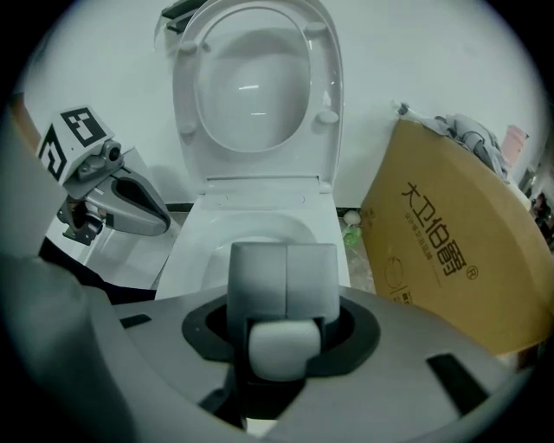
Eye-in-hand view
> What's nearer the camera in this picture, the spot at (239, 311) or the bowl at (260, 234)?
The spot at (239, 311).
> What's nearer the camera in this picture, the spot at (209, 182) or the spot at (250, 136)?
The spot at (250, 136).
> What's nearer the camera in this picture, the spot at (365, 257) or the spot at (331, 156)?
The spot at (331, 156).
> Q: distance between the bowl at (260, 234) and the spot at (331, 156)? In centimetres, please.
29.0 cm.
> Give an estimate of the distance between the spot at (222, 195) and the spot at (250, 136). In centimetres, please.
16.5 cm.
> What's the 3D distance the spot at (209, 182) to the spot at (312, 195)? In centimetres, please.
28.0 cm.
